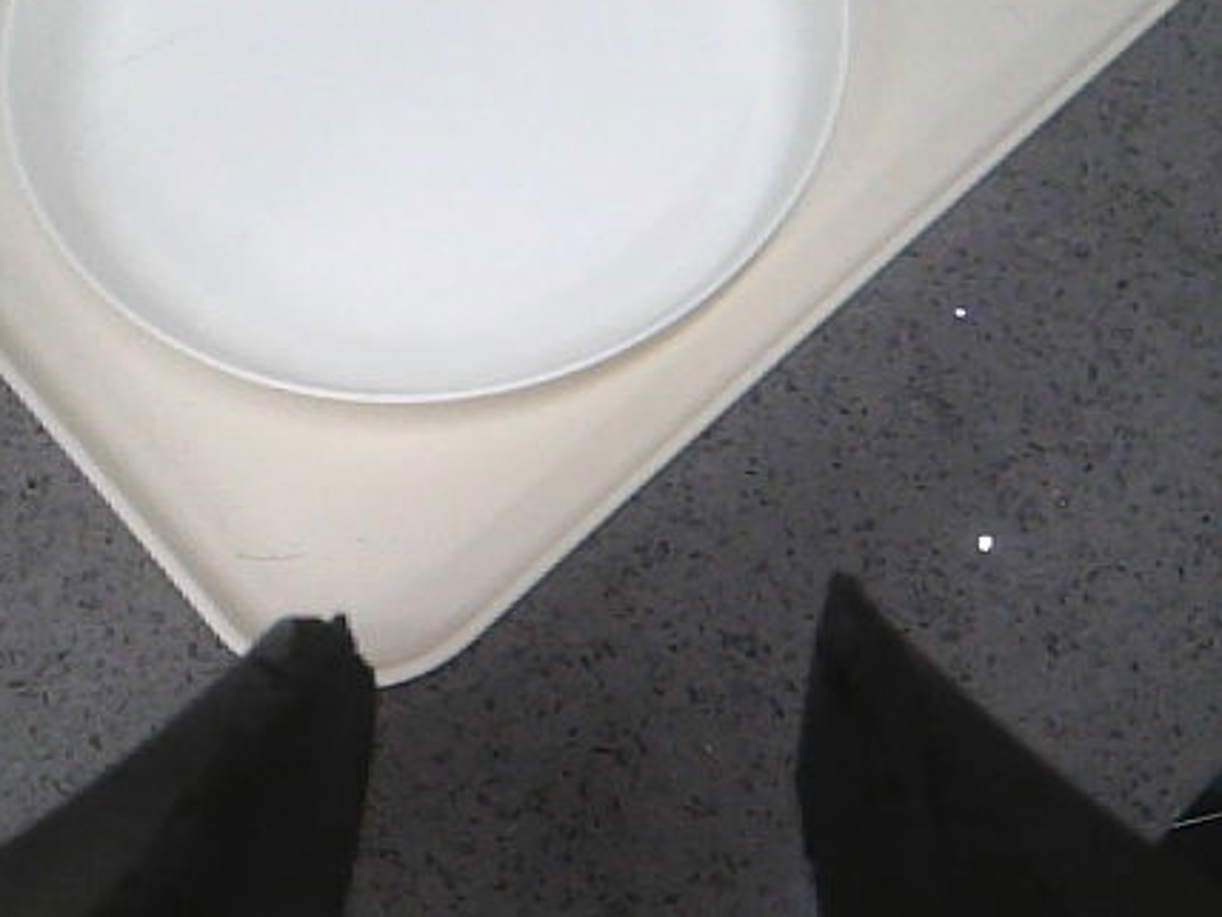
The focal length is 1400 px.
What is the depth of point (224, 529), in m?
0.283
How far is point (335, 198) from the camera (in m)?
0.311
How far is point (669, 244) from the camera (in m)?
0.301
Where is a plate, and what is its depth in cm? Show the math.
Pixel: (418, 84)
Opposite edges: (4, 88), (840, 88)
Span in pixels = 840 - 4 = 836 px
Physical span ~ 18.1 cm
Distance from the camera = focal length * physical span / span in pixels = 1400 * 18.1 / 836 = 30.3 cm
